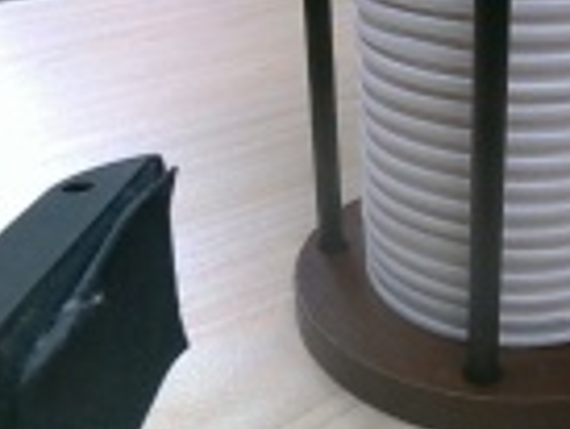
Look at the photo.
Between the surface at (31,102) and the surface at (372,376), which is at greater depth?
the surface at (31,102)

which one closer to camera, the surface at (555,60) or the surface at (355,410)?
the surface at (555,60)

How far is the surface at (555,60) to the surface at (355,410)? A rough figure will do. Say it as you would aloud.
nine centimetres

